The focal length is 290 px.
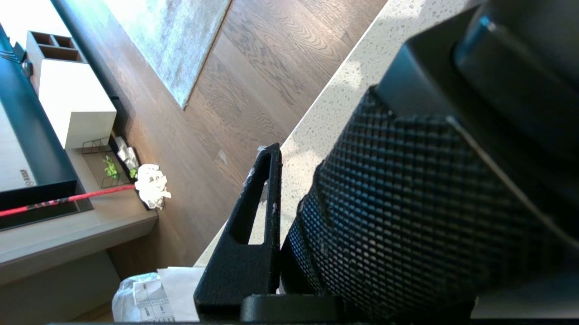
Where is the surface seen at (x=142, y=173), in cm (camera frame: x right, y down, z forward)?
(-118.0, 7.3, 233.0)

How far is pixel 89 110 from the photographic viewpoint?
2.207m

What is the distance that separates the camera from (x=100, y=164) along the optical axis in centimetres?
245.3

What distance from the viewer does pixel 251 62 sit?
1.549 meters

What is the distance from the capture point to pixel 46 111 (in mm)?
2414

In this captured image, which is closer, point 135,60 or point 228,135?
point 228,135

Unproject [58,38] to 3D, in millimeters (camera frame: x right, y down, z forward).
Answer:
(-1988, -1086, 2484)

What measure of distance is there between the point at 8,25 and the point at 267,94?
2773 millimetres

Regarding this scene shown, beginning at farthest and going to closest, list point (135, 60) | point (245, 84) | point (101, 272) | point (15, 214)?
point (101, 272), point (135, 60), point (15, 214), point (245, 84)

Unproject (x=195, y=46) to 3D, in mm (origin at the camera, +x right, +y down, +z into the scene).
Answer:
(-577, -734, 1792)

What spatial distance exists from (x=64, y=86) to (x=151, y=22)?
2.873 ft

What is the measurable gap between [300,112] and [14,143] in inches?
93.85

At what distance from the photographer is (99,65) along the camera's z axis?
2632 millimetres

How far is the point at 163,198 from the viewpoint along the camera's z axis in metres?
2.332

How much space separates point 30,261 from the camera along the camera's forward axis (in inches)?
69.19

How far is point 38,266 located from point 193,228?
3.172ft

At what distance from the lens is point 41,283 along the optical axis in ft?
8.124

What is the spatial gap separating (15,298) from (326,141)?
126.22 inches

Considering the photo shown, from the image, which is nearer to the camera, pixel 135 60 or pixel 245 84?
pixel 245 84

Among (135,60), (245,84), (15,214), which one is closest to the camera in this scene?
(245,84)

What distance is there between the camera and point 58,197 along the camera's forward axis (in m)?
2.225

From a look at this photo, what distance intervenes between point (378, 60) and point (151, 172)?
92.09 inches
